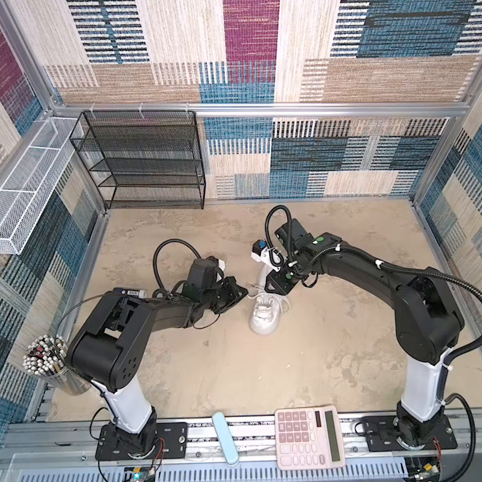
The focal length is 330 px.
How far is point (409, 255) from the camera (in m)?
1.071
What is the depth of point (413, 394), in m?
0.625
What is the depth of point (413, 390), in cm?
61.9
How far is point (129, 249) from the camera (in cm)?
110.6
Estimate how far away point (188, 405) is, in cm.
80.3
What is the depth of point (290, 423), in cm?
75.9
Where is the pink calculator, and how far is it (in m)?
(316, 431), 0.739 m
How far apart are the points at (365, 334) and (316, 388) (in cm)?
20.1
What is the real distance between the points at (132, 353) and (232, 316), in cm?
47.5
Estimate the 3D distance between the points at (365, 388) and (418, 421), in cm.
18.3
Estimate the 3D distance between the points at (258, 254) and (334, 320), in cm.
30.4
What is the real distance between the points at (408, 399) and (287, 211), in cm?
45.4
